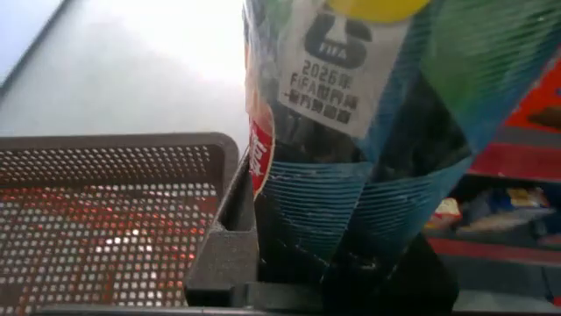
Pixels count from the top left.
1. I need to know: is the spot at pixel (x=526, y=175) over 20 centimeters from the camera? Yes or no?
yes
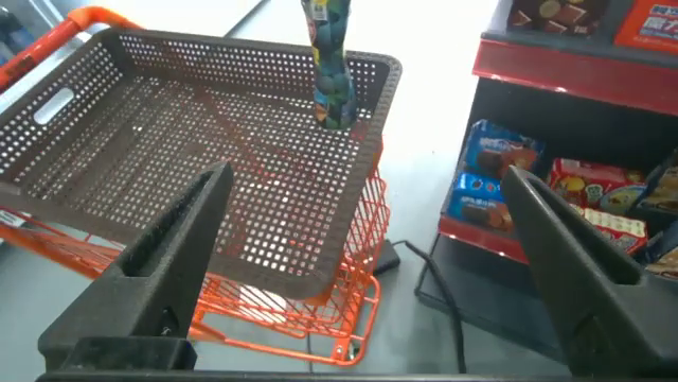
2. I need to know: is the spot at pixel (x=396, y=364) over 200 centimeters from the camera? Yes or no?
no
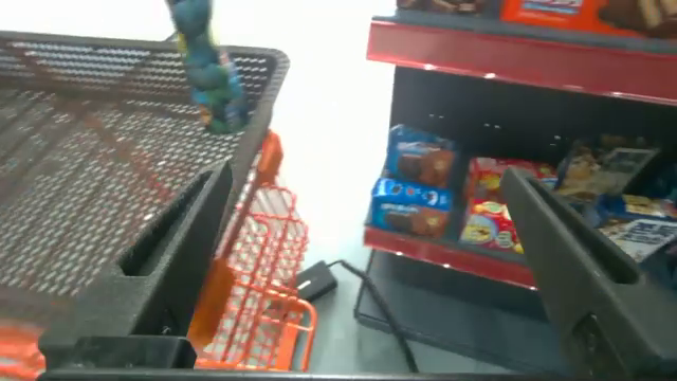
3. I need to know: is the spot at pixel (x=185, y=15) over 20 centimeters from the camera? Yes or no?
yes
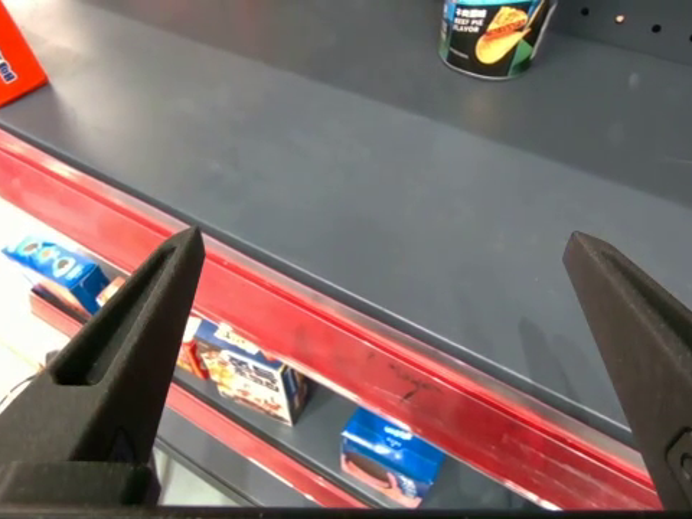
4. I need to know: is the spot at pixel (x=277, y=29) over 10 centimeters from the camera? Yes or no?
yes
